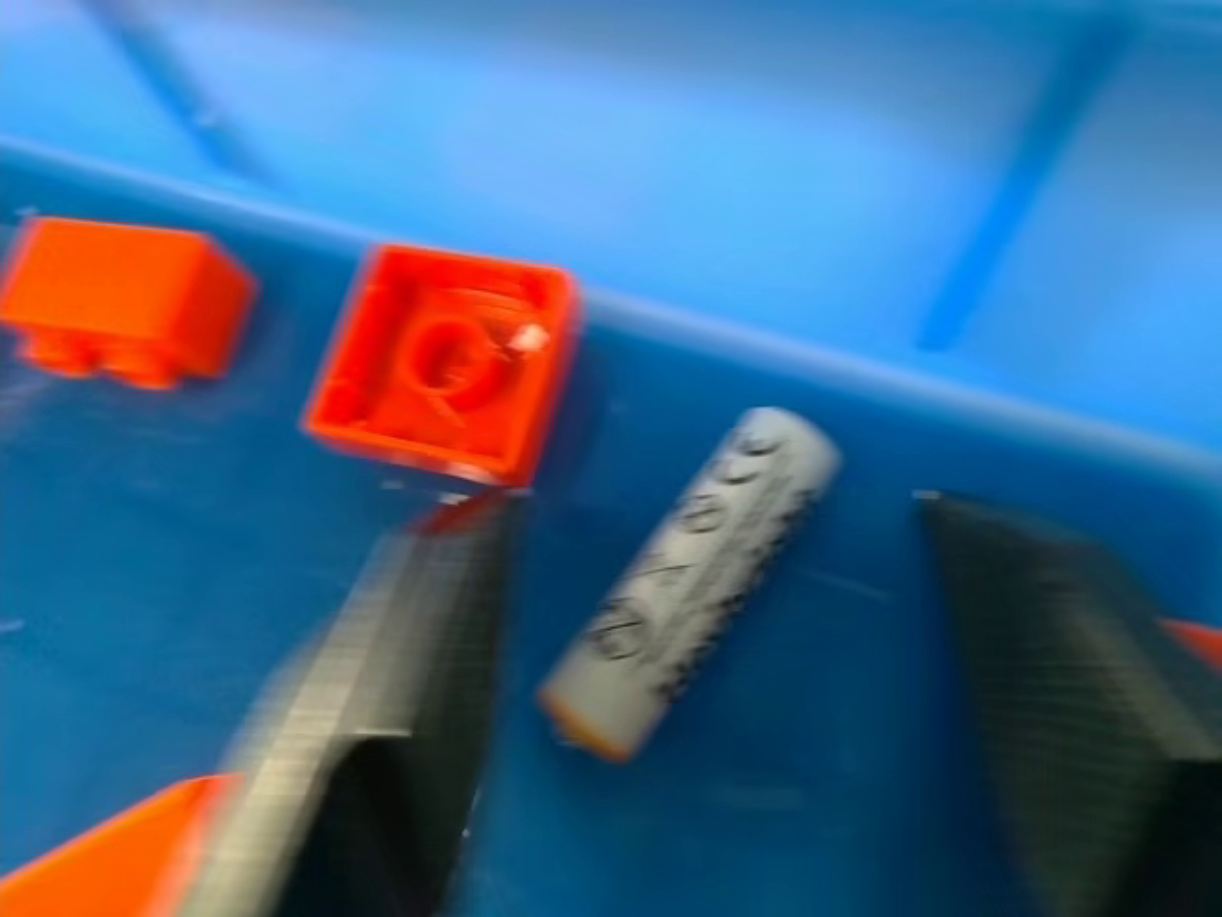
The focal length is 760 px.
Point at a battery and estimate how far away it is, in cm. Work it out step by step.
Position in the image: (707, 554)
Edge pixels: (573, 741), (805, 421)
Size in pixels = sqrt((805 - 573)^2 + (741 - 421)^2) = 395 px
True size: about 5.0 cm
Distance from the camera = focal length * true size / size in pixels = 760 * 5.0 / 395 = 9.6 cm
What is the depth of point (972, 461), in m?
0.102
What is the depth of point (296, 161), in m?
0.113
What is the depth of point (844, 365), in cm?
10.7
